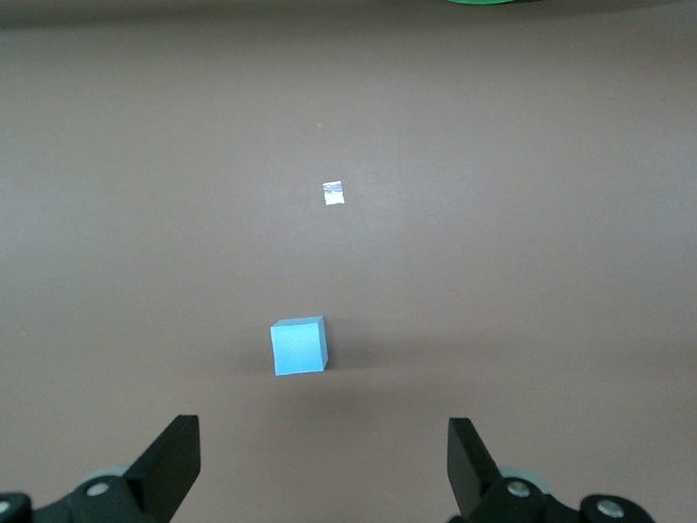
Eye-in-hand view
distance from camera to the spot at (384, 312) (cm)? 57.1 cm
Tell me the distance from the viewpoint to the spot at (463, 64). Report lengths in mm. 542 mm
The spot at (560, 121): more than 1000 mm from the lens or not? Nope
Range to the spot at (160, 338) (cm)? 58.2 cm
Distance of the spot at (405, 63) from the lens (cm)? 54.5 cm
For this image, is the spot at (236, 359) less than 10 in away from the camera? Nope
